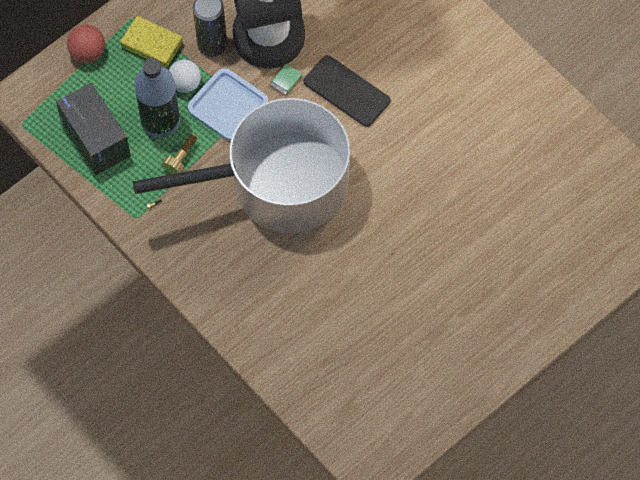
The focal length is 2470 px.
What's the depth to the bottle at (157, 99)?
4.1 m
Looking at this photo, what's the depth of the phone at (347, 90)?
4.3 m
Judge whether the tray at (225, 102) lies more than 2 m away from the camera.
Yep
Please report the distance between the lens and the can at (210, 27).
4.2 m
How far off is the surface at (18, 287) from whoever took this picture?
5.1 m
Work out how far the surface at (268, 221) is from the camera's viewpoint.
4.1 m
